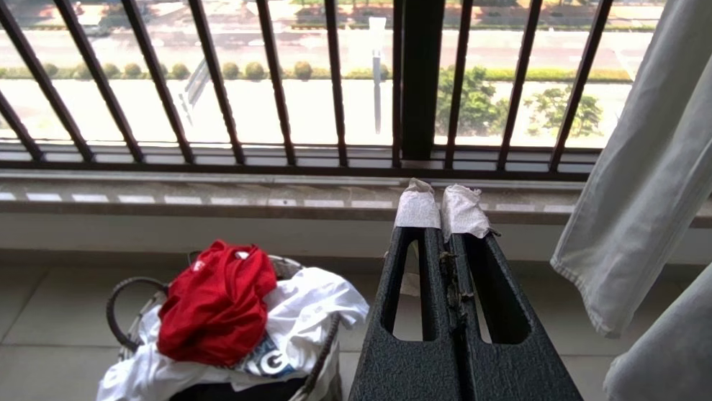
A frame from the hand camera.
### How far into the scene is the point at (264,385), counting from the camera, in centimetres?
67.9 cm

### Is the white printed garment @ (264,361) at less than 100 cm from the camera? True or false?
true

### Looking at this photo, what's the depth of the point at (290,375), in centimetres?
66.5 cm

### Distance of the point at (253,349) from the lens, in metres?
0.695 m

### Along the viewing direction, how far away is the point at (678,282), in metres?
1.181 m

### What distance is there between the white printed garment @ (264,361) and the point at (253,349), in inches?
1.0 in

